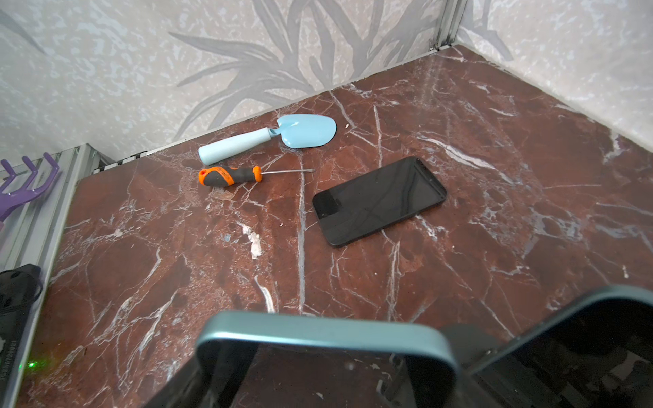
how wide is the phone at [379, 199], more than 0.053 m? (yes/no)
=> yes
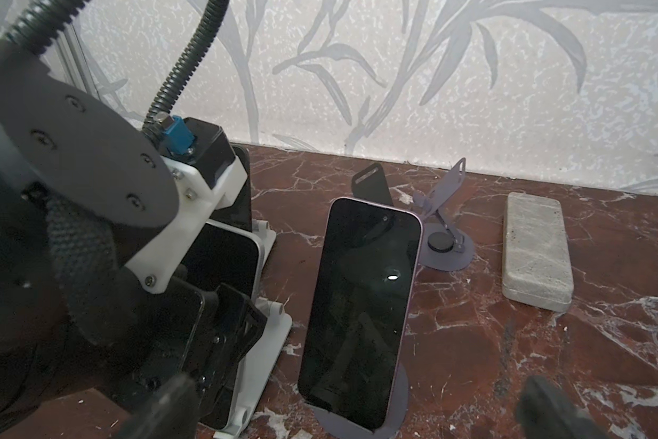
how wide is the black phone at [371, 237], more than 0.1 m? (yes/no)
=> no
